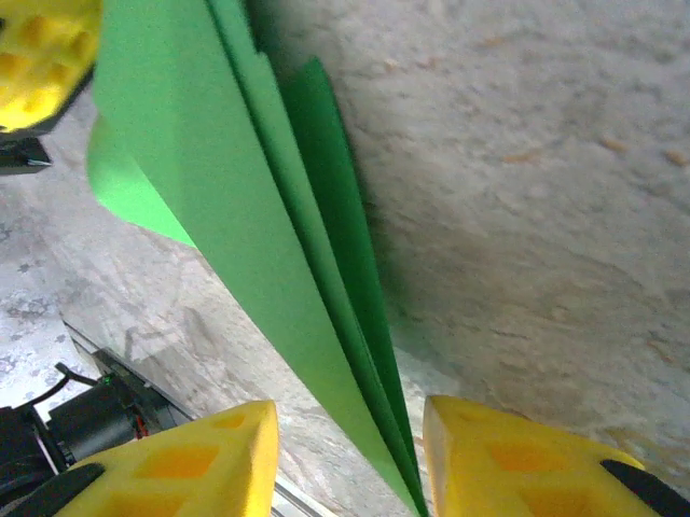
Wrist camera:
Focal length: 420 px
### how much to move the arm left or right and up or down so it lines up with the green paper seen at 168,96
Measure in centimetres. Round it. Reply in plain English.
I'd say 4 cm left and 7 cm up.

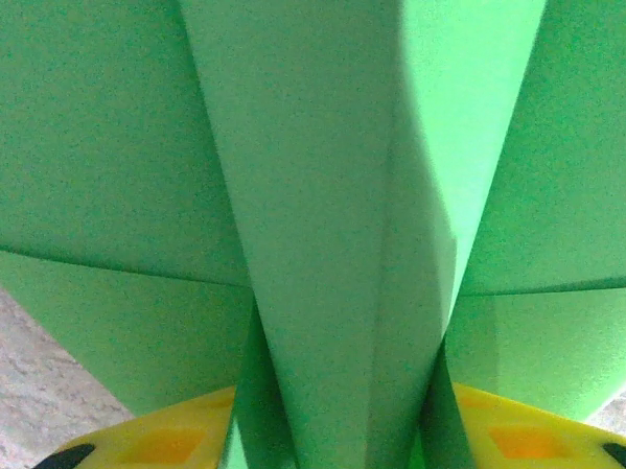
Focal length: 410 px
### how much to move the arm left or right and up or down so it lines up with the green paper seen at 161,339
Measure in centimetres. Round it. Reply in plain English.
I'd say 4 cm left and 2 cm up.

